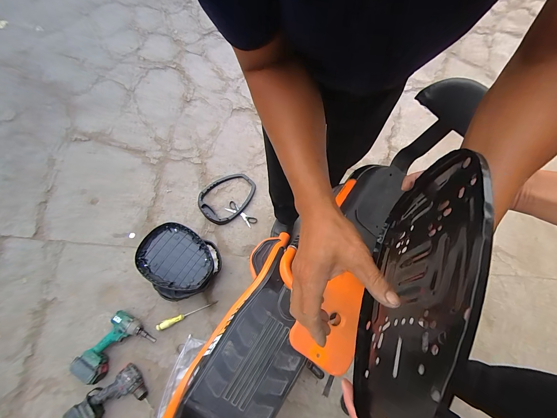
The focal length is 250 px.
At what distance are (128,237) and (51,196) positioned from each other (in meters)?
0.405

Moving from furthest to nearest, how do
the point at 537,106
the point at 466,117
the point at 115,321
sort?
the point at 115,321 → the point at 466,117 → the point at 537,106

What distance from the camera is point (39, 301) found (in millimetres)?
1020

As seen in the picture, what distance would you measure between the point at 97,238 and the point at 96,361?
19.36 inches

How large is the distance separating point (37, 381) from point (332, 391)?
111.0 cm

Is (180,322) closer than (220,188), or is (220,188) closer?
(180,322)

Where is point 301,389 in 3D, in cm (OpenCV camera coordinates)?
(9.1, 69.8, 94.7)

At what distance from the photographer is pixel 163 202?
3.992 ft

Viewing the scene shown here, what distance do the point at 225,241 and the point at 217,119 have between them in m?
0.727

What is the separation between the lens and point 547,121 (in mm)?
256

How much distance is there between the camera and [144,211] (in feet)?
3.923

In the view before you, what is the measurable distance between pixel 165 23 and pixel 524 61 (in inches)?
79.05

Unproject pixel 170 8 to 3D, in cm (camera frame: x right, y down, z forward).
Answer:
(-73.3, -136.4, 166.8)

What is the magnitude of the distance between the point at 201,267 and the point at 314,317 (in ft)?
2.702

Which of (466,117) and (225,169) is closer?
(466,117)

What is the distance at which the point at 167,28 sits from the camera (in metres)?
1.622

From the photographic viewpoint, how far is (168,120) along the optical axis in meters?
1.383

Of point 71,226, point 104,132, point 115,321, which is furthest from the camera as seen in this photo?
point 104,132

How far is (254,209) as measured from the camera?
48.56 inches

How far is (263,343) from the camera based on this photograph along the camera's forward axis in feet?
2.448

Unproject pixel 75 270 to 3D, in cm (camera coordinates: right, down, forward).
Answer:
(-88.3, 26.7, 106.9)

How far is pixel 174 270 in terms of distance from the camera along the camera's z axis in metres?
0.988

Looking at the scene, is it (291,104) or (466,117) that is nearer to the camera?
(291,104)
